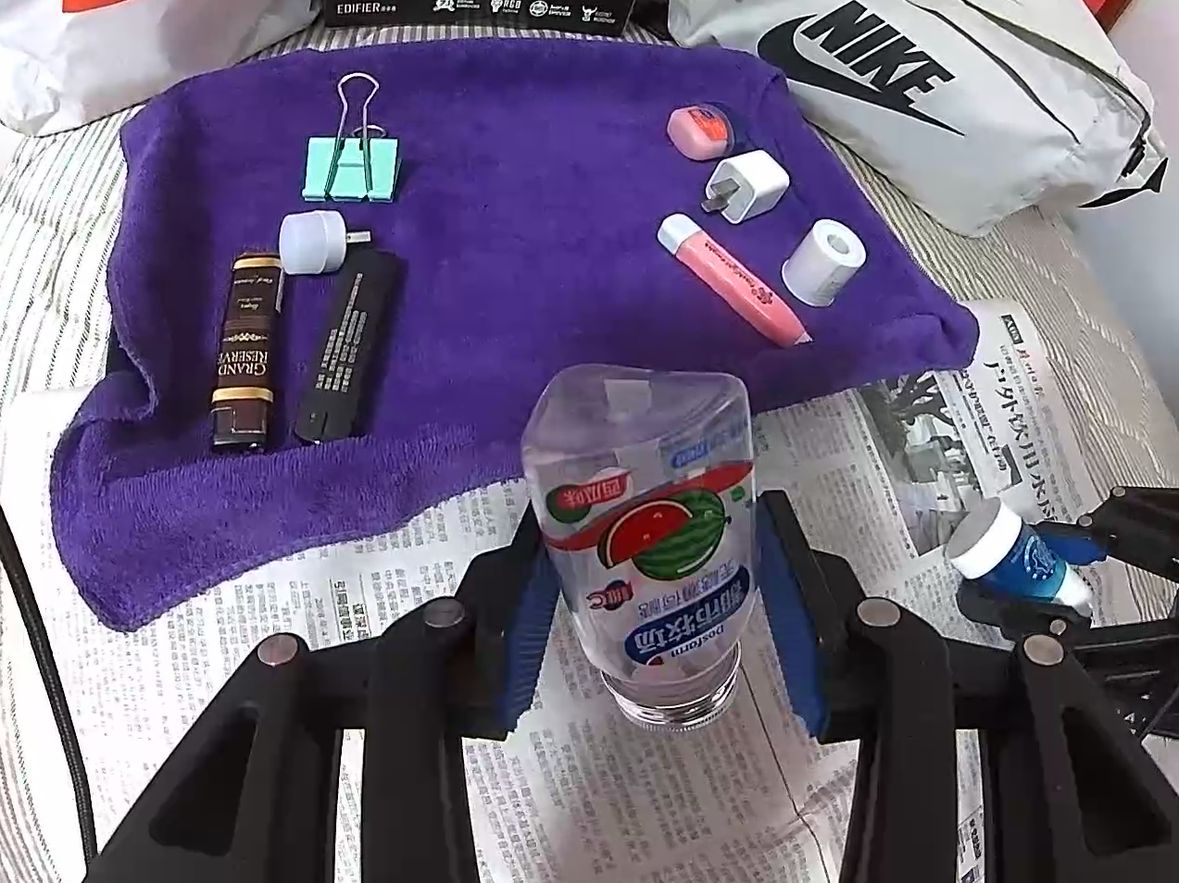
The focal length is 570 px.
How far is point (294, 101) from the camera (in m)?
0.21
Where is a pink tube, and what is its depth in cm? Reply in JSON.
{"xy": [729, 292], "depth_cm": 23.9}
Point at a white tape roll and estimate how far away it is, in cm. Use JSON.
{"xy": [822, 262], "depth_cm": 24.3}
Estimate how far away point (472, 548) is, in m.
0.17
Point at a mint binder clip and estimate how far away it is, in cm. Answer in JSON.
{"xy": [352, 162], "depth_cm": 20.2}
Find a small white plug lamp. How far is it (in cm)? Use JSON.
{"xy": [315, 242], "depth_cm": 17.3}
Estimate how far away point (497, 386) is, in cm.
19.1
